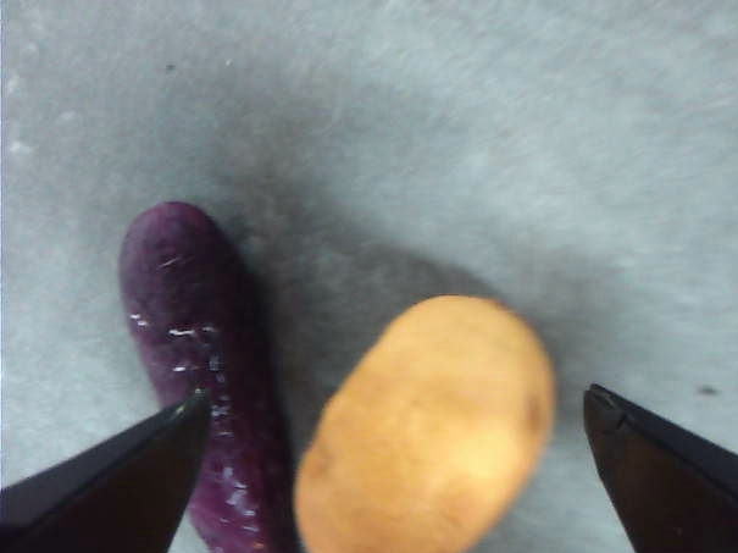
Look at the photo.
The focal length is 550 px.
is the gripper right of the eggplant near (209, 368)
yes

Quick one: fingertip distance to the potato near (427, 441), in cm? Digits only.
1.9

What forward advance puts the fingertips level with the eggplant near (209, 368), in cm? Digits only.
5.8

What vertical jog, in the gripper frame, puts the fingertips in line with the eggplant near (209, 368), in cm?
2.1 down

